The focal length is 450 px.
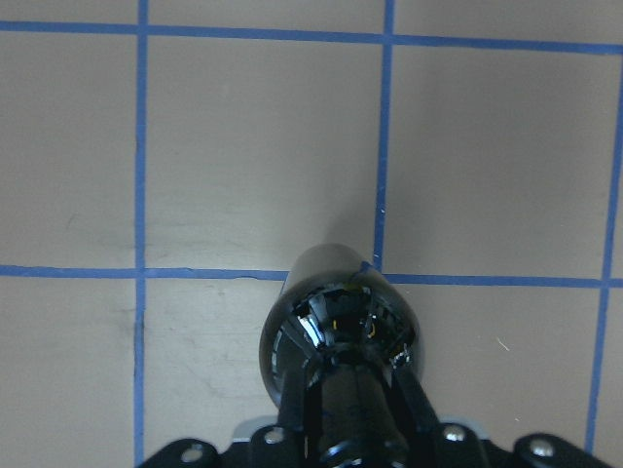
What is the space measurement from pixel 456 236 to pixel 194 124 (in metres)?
0.288

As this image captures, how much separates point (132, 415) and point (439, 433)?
1.451ft

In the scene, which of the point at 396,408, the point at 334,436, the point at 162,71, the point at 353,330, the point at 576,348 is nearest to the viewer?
the point at 334,436

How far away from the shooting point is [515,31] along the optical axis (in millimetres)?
448

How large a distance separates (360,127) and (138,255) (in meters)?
0.259

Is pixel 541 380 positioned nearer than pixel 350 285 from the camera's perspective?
No

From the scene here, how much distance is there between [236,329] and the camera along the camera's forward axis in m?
0.465

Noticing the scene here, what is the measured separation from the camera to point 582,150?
0.459 m

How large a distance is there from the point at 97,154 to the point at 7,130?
9.2 centimetres

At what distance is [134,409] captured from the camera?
18.48 inches

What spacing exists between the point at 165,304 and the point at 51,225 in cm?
13.9

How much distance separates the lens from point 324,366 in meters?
0.158

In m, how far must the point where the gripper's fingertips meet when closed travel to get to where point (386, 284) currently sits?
0.060

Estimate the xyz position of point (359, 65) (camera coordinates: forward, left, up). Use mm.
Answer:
(447, -44, 166)

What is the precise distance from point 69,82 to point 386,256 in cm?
36.0

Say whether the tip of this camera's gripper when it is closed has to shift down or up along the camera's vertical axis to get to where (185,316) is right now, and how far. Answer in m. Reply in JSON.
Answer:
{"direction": "down", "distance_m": 0.027}

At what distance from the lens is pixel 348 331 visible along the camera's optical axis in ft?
0.588

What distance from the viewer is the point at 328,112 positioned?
45.0 cm

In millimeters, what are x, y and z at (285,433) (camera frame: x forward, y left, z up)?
(115, 8, -51)

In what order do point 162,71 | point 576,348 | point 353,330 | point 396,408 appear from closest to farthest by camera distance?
point 396,408, point 353,330, point 162,71, point 576,348

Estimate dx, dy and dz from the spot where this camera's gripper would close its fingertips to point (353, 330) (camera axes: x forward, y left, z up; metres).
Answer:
(0.020, -0.003, 0.020)

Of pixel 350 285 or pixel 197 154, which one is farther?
pixel 197 154

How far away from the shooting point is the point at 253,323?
1.527ft

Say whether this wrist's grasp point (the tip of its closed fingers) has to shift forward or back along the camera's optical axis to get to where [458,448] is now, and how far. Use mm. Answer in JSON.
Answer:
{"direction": "back", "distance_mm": 53}

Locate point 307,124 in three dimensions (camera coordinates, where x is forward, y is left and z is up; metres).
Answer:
(0.450, 0.009, 0.109)

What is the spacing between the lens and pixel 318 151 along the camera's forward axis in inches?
17.82
